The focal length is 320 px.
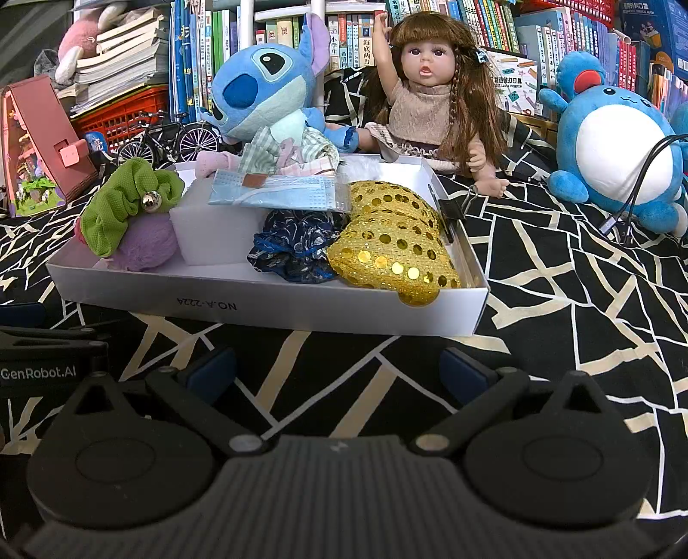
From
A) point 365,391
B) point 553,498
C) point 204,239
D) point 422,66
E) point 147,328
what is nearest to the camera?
point 553,498

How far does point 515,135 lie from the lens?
1.309 feet

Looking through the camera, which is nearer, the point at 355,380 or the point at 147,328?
the point at 355,380

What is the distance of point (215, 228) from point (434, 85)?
29.9 cm

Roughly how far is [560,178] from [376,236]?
327 millimetres

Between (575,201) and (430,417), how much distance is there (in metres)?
0.36

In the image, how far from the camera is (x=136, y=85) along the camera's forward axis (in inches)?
14.31

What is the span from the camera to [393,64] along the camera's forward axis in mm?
342

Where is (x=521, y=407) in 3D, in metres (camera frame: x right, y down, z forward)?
(0.049, 0.036, 0.072)

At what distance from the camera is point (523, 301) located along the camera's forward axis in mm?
186

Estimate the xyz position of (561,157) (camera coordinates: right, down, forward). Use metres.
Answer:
(0.302, -0.159, 0.339)

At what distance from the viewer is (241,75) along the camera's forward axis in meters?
0.31

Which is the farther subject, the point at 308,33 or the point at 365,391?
the point at 308,33

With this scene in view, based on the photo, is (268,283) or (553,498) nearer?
(553,498)

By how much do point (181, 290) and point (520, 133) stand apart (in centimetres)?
47.9

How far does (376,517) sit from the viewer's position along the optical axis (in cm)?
3.6

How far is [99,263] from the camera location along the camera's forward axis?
219 millimetres

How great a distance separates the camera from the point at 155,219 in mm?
193

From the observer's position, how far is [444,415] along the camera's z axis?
0.423 ft

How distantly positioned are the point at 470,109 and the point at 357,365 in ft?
1.08

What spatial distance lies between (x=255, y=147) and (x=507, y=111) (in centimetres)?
41.3

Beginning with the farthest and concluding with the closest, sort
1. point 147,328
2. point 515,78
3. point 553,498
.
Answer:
point 515,78 > point 147,328 > point 553,498

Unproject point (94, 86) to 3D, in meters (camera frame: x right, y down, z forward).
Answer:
(-0.430, -0.329, 0.363)
